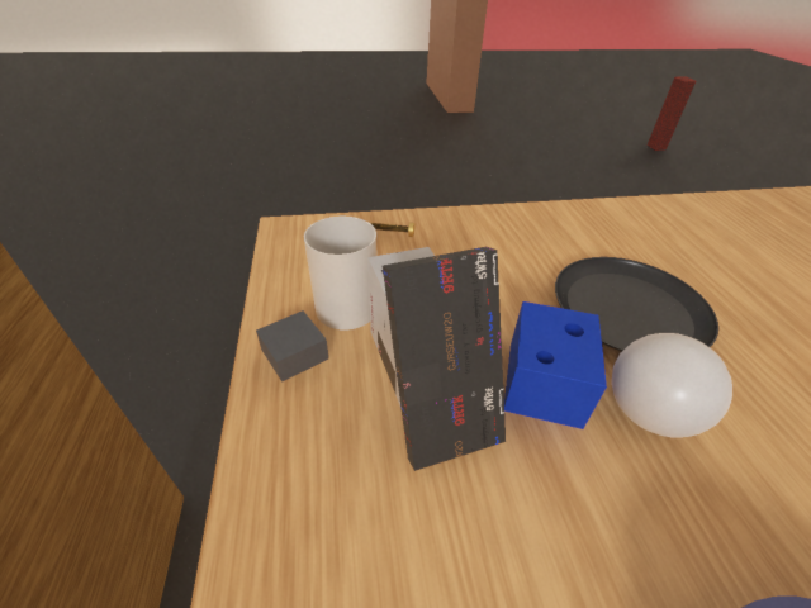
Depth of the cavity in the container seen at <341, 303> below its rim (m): 0.071
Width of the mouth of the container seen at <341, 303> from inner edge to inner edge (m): 0.053
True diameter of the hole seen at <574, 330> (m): 0.013
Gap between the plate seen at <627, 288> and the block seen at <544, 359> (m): 0.016
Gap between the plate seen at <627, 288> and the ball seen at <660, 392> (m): 0.014
